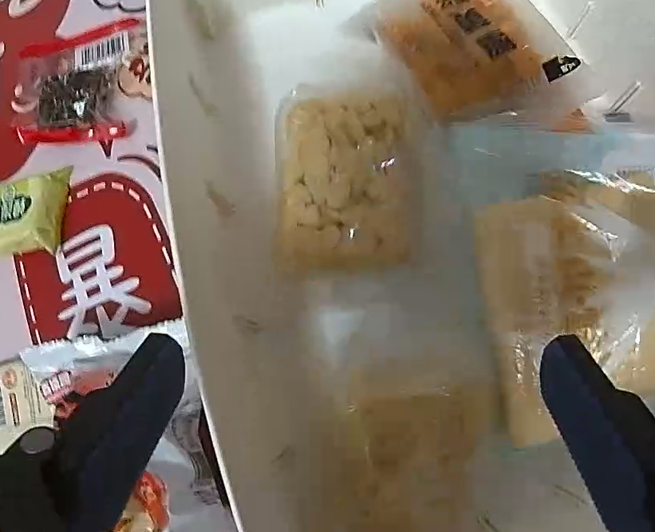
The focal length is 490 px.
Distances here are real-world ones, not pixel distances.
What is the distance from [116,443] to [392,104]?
180mm

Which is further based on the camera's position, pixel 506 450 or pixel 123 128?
pixel 123 128

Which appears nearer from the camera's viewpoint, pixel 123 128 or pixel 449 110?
pixel 449 110

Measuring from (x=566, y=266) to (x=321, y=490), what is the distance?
0.436 ft

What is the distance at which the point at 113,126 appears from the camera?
240 millimetres

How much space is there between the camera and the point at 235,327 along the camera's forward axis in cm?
17.8

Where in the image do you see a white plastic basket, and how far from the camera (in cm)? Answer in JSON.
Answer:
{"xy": [217, 116], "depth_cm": 23.4}

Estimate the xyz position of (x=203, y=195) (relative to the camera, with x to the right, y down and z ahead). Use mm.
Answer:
(-47, -26, 180)

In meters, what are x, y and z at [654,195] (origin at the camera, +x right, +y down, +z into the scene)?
(0.136, -0.026, 0.170)

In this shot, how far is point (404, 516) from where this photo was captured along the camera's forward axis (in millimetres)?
176

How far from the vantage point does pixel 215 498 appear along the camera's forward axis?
177 millimetres

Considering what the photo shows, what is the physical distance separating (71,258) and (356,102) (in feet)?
0.527

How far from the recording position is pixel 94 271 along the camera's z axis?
225mm

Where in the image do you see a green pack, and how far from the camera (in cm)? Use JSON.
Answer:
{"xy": [17, 215], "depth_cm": 21.6}

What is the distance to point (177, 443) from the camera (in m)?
0.179

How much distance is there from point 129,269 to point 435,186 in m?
0.150

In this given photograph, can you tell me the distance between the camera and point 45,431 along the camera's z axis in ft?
0.249

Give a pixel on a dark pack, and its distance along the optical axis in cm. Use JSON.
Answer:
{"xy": [77, 88], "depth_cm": 24.2}

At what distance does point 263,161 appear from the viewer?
0.764 ft

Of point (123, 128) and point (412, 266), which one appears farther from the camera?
point (123, 128)
